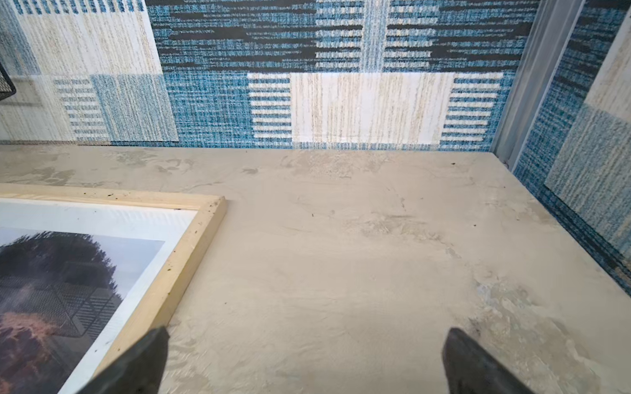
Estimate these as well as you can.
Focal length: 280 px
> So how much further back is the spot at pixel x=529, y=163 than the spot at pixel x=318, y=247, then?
~15.4cm.
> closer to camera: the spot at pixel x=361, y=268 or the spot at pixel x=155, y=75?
The spot at pixel x=361, y=268.
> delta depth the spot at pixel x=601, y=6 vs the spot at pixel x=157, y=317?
~10.6cm.
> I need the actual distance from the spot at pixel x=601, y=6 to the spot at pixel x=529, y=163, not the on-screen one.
~19.6cm.
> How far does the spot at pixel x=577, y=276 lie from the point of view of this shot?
~27.1cm.
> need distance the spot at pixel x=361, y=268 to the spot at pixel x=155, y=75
~43.9cm.
